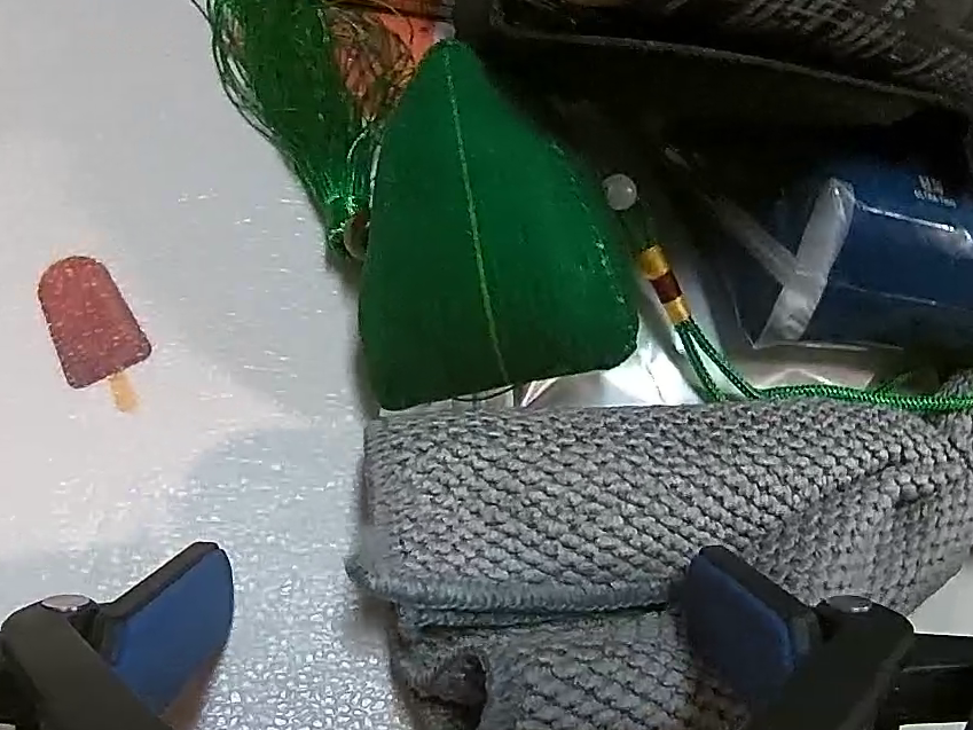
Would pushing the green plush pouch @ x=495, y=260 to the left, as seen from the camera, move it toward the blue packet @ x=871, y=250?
No

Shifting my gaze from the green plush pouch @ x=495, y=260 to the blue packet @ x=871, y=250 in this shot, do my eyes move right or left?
Right

